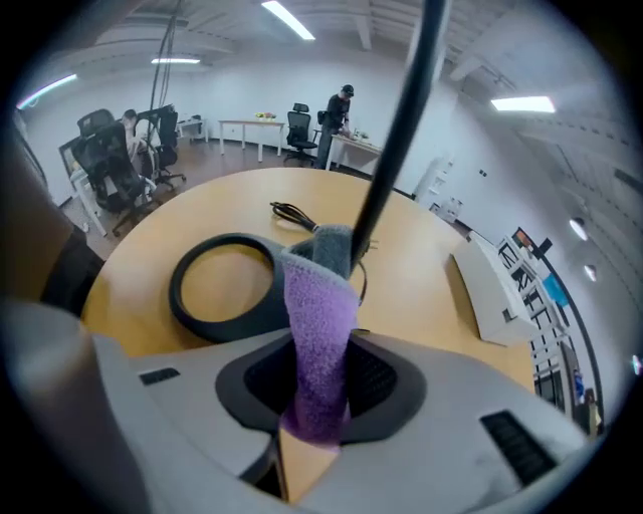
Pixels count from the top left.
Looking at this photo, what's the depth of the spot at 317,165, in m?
2.719 m
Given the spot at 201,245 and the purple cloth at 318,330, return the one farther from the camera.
The spot at 201,245
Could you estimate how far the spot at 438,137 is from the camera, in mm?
2046 mm
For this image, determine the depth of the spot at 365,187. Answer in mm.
506 mm
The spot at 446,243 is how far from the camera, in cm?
36.5 cm
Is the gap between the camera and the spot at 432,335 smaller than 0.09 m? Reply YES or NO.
NO
